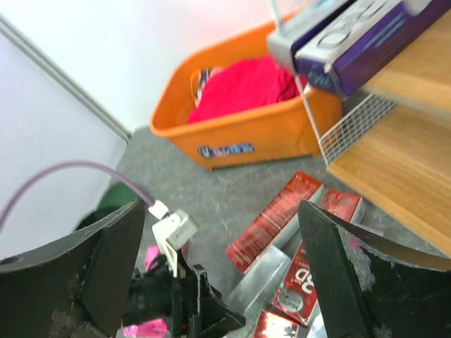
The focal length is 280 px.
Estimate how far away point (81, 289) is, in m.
0.08
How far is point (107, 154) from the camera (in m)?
0.96
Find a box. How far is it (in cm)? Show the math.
Position in the image: (276, 224)
Endpoints: (237, 267), (316, 180)
Apparent size = √((316 − 237)² + (267 − 180)²) = 118 px
Physical size ≈ 19.3 cm
Distance = focal length × physical size / apparent size = 280 × 19.3 / 118 = 45.8 cm
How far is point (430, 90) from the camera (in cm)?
20.8
